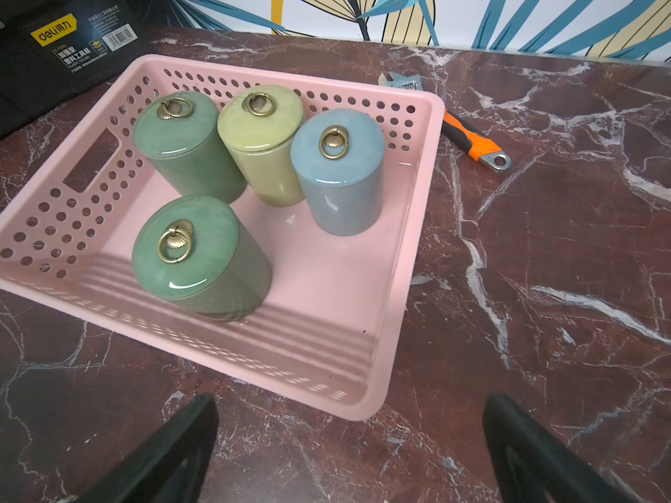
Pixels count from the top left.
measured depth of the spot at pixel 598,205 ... 11.0 inches
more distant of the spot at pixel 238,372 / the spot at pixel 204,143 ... the spot at pixel 204,143
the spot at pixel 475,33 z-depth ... 16.2 inches
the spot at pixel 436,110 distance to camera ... 9.6 inches
